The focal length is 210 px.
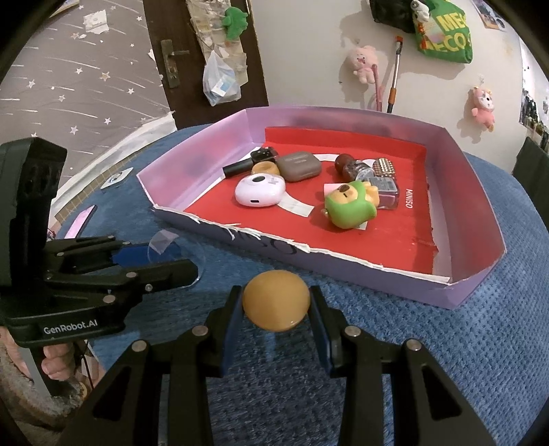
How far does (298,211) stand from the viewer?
207 millimetres

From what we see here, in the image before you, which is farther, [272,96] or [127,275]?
[272,96]

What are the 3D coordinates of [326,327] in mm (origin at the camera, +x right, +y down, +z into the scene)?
(22, 37, 82)

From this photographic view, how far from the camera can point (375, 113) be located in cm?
22.3

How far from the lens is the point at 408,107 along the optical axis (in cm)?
87.0

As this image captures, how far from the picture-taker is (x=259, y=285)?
0.12m

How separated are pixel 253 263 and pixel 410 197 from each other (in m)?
0.18

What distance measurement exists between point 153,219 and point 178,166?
76 millimetres

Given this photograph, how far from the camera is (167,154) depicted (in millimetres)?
217

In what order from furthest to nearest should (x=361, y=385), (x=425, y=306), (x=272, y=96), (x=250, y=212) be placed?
(x=272, y=96) > (x=250, y=212) > (x=425, y=306) > (x=361, y=385)

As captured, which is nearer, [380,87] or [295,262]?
[295,262]

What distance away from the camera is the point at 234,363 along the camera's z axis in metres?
0.12

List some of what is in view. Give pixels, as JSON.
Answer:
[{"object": "blue textured cloth", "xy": [446, 360]}]

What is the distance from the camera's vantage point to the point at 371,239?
0.17 meters

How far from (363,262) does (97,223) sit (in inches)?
16.27

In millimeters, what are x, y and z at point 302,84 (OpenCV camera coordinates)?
(178, -1018, 1107)

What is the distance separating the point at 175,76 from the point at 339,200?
3.229ft

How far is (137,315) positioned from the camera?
0.15 m
